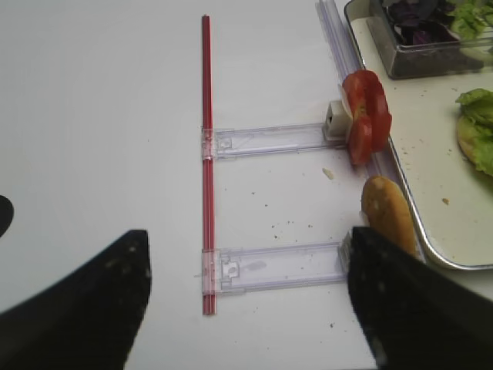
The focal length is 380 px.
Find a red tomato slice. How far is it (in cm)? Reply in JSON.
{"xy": [360, 135], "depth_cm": 34.7}
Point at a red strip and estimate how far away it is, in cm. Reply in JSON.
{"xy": [208, 180], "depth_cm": 38.5}
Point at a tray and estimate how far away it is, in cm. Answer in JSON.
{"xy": [449, 196], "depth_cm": 36.0}
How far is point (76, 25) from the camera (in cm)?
53.8
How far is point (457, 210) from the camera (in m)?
0.35
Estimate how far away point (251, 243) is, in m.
0.35
